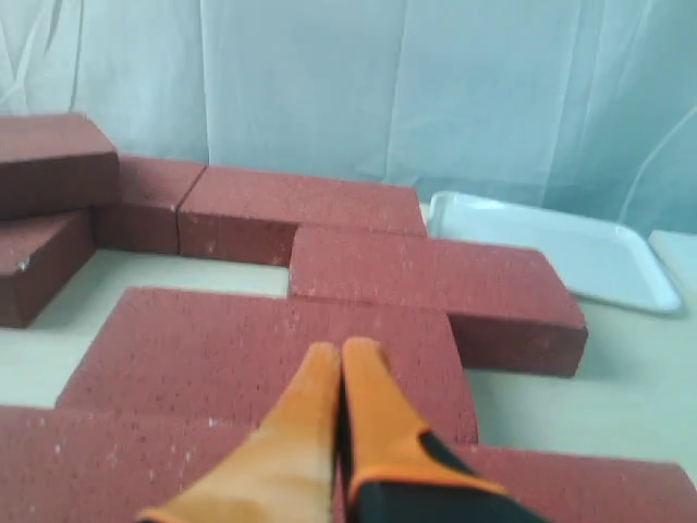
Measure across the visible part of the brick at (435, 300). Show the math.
Actual size ≈ 23.0 cm
Edge pixels: (290, 284), (582, 317)
Size in the image = √((582 − 290)² + (317 − 284)²) = 294 px
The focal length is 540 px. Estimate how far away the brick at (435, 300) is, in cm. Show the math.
Distance = focal length × actual size ÷ size in the image = 540 × 23.0 ÷ 294 = 42.2 cm
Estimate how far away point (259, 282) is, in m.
0.501
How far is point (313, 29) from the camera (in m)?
0.627
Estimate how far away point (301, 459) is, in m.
0.072
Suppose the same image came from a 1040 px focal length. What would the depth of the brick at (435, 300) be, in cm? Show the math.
Distance = focal length × actual size ÷ size in the image = 1040 × 23.0 ÷ 294 = 81.4 cm
